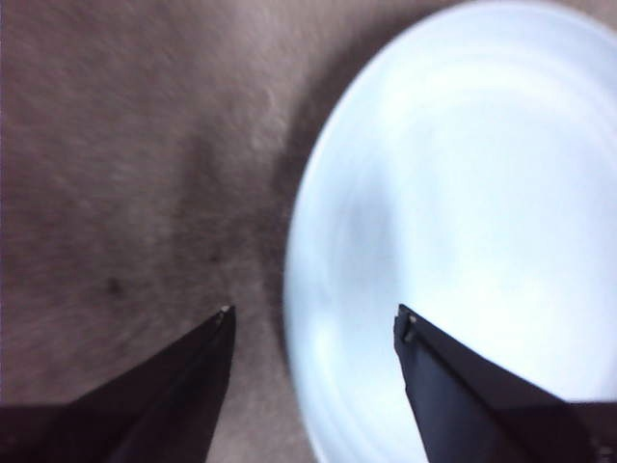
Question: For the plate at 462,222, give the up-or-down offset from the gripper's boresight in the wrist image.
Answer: Target offset 0.6 inches up.

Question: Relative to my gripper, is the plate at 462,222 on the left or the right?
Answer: I'd say right.

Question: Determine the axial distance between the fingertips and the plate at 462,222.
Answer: Roughly 1.8 inches ahead of the tips.

